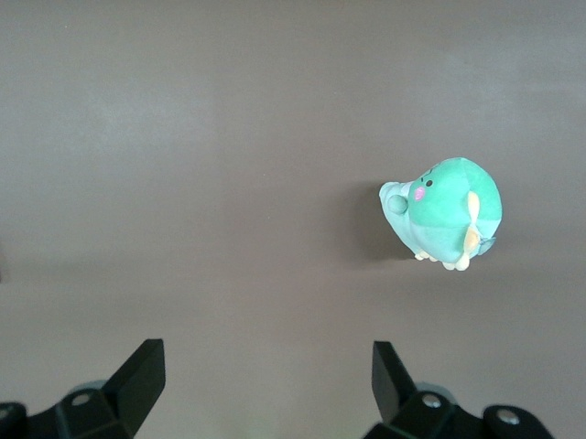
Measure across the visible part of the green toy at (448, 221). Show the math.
True size ≈ 12.2 cm
Endpoints: (429, 170), (466, 268)
Apparent size = √((466 − 429)² + (268 − 170)²) = 105 px
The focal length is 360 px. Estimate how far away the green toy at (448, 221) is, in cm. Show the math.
Distance from the camera = focal length × true size ÷ apparent size = 360 × 12.2 ÷ 105 = 41.8 cm
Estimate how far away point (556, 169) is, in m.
0.561
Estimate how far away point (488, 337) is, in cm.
61.0
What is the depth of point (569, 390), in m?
0.625
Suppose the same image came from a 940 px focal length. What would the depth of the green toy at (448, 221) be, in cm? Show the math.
Distance from the camera = focal length × true size ÷ apparent size = 940 × 12.2 ÷ 105 = 109.2 cm
